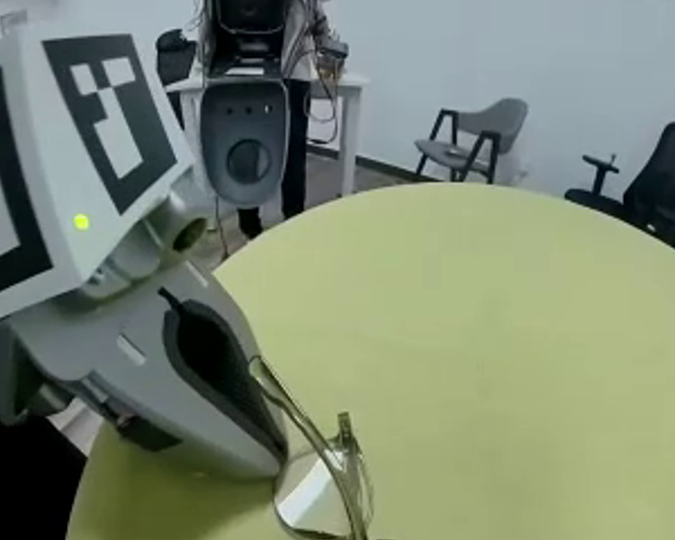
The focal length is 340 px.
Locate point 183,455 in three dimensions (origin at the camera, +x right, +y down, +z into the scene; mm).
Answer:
(-66, 73, 121)

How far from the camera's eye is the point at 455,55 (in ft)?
6.99

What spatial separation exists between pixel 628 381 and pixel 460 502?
0.680 ft

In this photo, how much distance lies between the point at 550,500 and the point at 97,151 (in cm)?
25.6

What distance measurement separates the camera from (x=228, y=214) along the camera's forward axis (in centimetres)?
212.7

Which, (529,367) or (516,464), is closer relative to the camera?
(516,464)

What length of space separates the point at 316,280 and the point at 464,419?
17.8 centimetres

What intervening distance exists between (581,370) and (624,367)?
0.182 ft

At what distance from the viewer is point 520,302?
30.2 cm

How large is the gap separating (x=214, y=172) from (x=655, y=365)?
1.38 m

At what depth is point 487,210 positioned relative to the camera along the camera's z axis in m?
0.48

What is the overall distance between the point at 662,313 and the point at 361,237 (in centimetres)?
38.5

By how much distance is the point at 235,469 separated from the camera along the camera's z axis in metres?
0.13

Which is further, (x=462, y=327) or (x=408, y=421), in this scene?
(x=462, y=327)

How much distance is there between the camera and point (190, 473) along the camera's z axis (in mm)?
158

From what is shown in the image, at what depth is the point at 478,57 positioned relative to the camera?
2050 millimetres

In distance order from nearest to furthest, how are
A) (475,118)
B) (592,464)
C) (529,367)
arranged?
(592,464)
(529,367)
(475,118)

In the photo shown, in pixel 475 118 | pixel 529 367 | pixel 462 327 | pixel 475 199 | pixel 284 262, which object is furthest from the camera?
pixel 475 118

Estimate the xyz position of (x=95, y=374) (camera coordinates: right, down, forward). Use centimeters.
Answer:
(-7.7, 2.8, 9.2)

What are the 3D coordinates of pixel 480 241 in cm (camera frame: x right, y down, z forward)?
(17.0, -3.9, 39.6)

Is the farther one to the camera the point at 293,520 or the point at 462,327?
the point at 462,327

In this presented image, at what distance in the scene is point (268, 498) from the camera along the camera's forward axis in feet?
0.49

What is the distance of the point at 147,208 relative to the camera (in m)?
0.10
